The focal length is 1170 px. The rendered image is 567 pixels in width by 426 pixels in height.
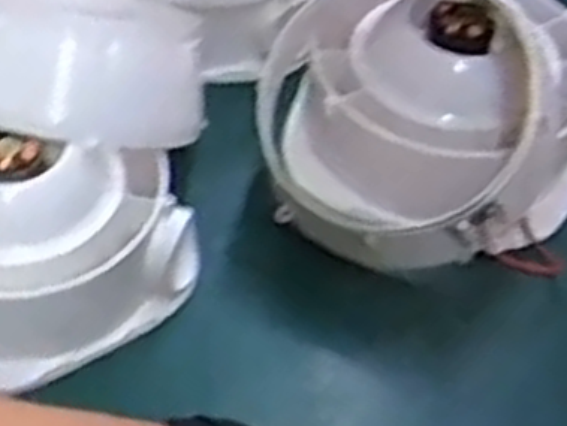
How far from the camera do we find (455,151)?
514 millimetres

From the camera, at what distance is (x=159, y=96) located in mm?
483

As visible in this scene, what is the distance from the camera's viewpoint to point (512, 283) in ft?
1.676

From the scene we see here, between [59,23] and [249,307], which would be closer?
[59,23]

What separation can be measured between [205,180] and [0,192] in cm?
11.9

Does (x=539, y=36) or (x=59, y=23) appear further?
(x=539, y=36)

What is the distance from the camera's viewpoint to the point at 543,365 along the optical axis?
0.506m

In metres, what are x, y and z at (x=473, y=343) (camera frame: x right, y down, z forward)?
(0.081, 0.056, 0.508)

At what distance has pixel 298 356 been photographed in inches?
20.13

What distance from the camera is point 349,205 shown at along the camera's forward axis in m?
0.540

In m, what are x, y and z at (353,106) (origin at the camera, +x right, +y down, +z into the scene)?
(0.030, -0.046, 0.521)

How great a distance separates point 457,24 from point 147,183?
0.151 metres

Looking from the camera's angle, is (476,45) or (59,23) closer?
(59,23)

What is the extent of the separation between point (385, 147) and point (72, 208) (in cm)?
14.0

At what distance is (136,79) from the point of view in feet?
1.564

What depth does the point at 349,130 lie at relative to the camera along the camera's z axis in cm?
52.0

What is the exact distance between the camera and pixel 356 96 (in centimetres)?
52.8

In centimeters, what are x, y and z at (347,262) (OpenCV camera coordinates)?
(2.8, 2.2, 52.2)

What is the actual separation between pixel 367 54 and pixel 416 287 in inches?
4.23

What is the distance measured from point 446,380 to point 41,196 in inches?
7.47

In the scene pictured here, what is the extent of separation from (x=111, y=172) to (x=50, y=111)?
0.126ft
